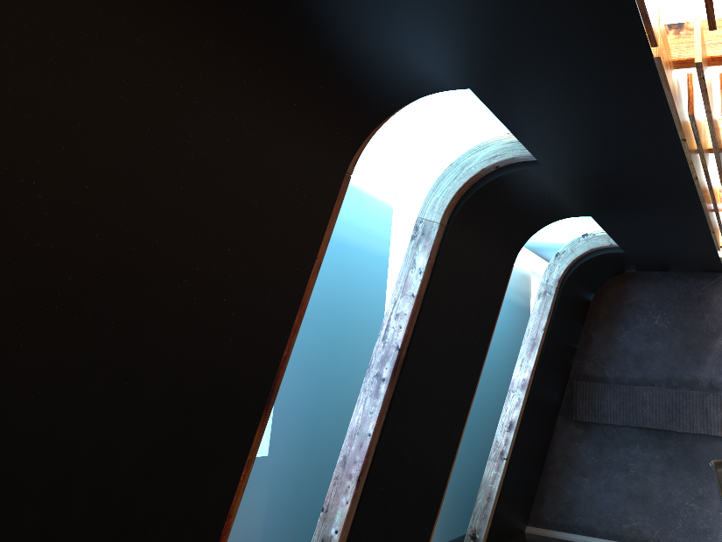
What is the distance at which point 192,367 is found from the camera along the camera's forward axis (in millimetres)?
3337

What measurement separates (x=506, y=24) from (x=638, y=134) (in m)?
1.52

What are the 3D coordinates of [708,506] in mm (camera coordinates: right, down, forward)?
(3725, 2491, 8633)

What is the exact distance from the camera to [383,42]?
317 cm

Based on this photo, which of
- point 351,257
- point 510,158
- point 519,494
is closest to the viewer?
point 510,158

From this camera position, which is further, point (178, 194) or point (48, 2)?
point (178, 194)

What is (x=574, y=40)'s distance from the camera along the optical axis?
2996 mm

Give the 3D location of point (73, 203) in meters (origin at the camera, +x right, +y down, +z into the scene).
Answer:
(-0.94, -0.22, 2.54)

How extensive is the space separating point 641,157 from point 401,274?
171 centimetres

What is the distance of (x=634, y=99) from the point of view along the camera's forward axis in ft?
11.7

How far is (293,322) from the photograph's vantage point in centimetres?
389

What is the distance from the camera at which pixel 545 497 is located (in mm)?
9428

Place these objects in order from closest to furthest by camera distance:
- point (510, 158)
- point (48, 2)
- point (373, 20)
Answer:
point (48, 2)
point (373, 20)
point (510, 158)

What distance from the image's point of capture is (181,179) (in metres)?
2.93

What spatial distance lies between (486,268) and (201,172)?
3.42 m

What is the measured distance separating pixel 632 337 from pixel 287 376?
509 centimetres

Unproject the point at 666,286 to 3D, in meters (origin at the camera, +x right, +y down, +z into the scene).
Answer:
(3.59, 0.19, 9.08)

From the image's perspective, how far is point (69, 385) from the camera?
2794mm

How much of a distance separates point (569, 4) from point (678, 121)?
110 centimetres

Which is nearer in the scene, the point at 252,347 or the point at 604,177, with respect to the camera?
the point at 252,347

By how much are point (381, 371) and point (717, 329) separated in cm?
532

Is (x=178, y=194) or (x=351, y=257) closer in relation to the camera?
(x=178, y=194)

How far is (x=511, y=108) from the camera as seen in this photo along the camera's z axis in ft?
12.7
